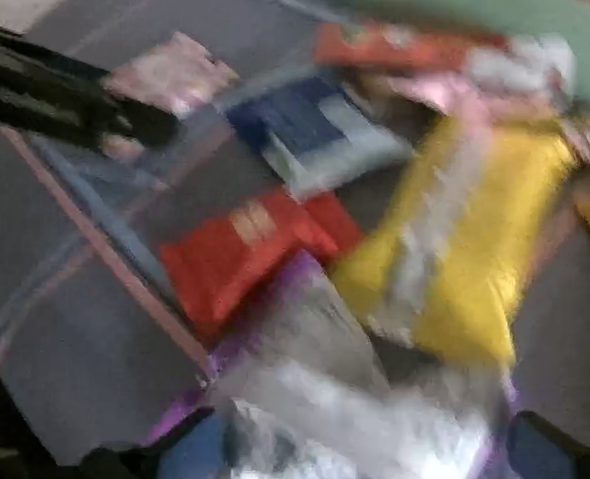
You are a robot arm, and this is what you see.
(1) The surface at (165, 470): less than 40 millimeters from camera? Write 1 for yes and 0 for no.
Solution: 0
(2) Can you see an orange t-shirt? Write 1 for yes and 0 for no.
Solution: 0
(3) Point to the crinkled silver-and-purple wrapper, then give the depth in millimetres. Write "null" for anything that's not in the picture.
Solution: (336, 447), 137 millimeters
